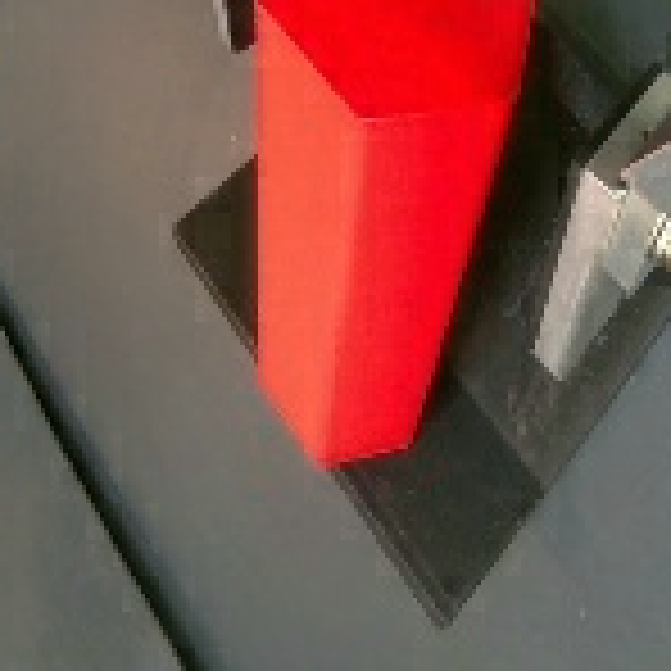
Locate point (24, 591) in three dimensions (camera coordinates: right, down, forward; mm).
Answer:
(-126, 78, 296)

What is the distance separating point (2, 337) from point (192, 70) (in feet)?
0.478

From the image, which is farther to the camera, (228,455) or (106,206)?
(106,206)

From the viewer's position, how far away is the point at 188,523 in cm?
28.9

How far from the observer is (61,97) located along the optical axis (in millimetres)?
303

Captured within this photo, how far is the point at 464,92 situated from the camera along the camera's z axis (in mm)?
110

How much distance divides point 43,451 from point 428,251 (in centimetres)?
23.7

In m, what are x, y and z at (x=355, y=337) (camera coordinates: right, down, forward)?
(0.004, 0.000, 0.150)

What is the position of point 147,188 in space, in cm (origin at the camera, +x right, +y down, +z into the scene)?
(-7.4, -4.4, 28.0)

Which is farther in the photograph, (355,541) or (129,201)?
(129,201)

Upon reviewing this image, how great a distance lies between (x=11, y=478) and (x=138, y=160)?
0.120 meters

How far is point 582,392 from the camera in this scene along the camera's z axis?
187mm

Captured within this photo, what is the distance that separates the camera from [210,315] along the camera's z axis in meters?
0.268

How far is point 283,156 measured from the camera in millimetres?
130

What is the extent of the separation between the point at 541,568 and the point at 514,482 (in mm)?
25

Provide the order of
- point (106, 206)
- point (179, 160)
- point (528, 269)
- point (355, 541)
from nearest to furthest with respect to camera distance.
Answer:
point (528, 269)
point (355, 541)
point (179, 160)
point (106, 206)

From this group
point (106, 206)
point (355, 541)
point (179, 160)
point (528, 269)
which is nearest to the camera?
point (528, 269)

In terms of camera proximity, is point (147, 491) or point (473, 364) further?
point (147, 491)

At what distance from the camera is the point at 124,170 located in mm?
286

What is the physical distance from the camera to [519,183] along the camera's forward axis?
189mm

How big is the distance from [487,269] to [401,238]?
0.247ft

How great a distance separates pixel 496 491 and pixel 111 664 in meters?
0.173

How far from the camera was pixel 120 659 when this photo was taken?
0.940 ft
